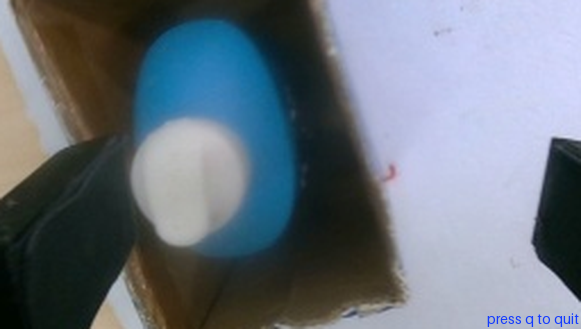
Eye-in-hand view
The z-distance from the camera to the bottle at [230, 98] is 0.162 m.
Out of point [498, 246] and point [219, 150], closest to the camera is point [219, 150].
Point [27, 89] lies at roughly 0.354 m from the camera.
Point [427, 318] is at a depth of 0.345 m.
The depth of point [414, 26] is 0.305 m.
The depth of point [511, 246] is 0.328 m.
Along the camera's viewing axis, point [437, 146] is 0.319 m out.
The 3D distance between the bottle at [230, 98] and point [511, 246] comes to 0.246 m.
